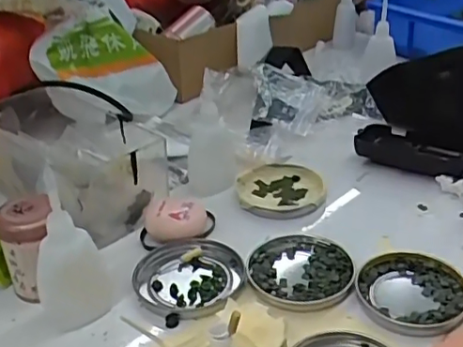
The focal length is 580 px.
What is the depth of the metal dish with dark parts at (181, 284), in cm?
42.8
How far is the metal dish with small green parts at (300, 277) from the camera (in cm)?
43.5
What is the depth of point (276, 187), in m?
0.52
